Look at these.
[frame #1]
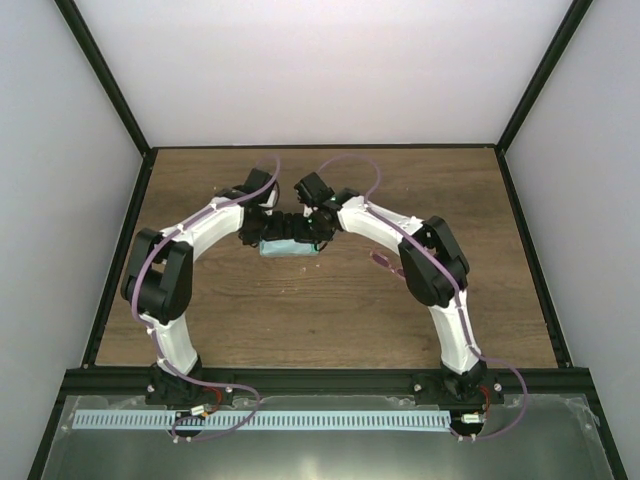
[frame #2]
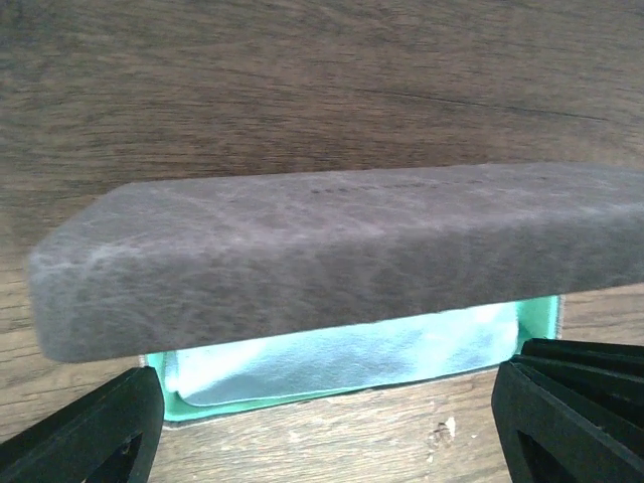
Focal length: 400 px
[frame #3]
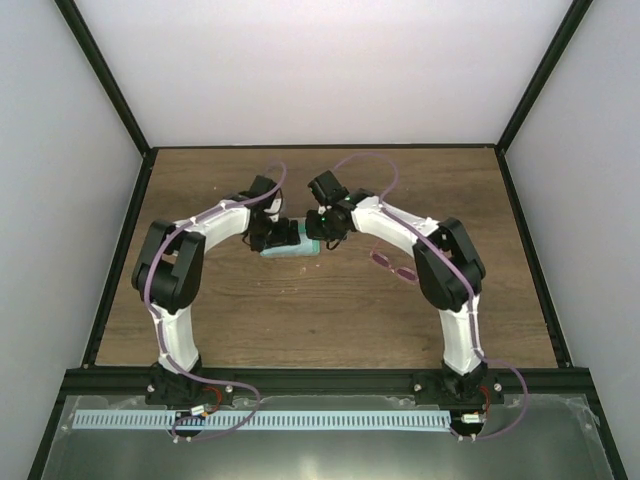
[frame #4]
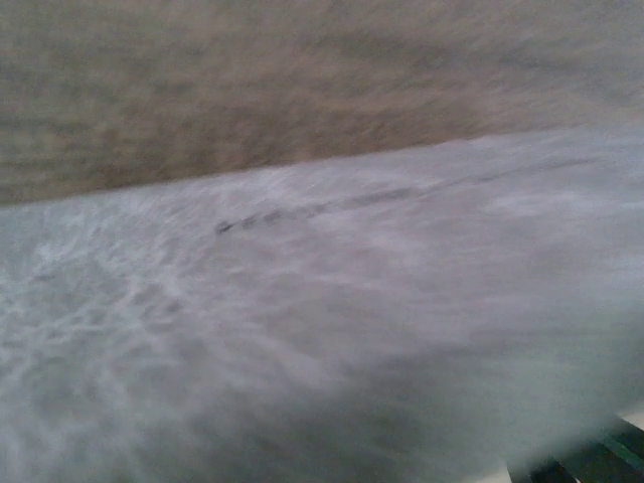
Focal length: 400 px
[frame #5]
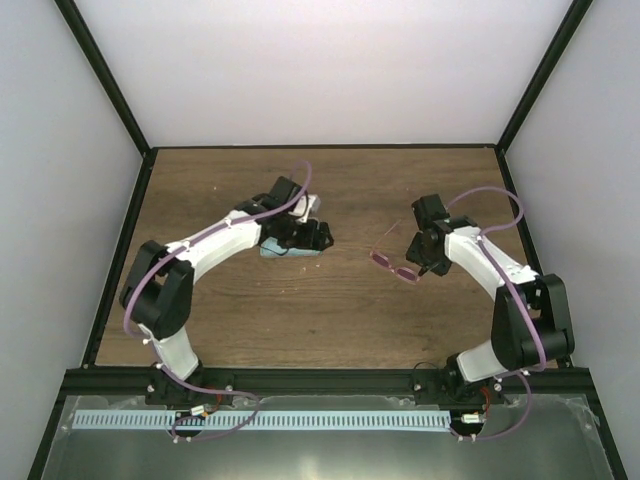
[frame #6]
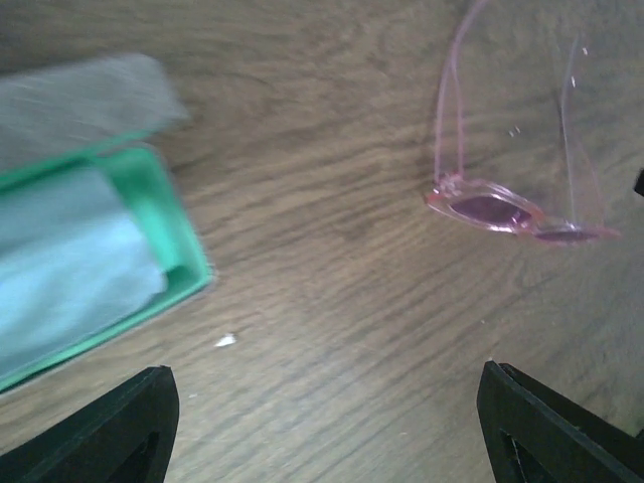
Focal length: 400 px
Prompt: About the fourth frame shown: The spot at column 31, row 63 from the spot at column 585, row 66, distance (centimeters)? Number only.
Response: 16

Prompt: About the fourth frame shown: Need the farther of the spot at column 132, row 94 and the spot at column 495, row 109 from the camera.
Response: spot at column 495, row 109

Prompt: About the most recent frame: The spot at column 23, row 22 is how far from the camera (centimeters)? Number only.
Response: 15

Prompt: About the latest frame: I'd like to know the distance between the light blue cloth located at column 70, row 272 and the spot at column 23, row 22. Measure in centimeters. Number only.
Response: 10

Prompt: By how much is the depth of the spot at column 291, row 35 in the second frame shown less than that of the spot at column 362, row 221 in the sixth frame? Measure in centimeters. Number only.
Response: 9

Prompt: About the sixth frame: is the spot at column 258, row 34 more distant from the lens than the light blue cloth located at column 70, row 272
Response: Yes

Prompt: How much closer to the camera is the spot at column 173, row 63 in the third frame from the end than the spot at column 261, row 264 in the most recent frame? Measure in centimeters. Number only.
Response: 10

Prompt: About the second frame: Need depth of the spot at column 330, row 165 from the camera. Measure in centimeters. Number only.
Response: 15

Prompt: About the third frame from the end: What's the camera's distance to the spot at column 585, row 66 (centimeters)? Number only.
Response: 13

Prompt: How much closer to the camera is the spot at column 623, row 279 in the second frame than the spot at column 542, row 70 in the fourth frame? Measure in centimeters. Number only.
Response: 5

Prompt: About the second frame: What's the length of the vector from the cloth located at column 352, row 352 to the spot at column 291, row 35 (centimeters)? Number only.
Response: 11

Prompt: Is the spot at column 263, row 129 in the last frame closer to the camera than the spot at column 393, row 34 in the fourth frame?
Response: No

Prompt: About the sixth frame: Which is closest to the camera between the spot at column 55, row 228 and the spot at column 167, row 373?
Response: spot at column 167, row 373

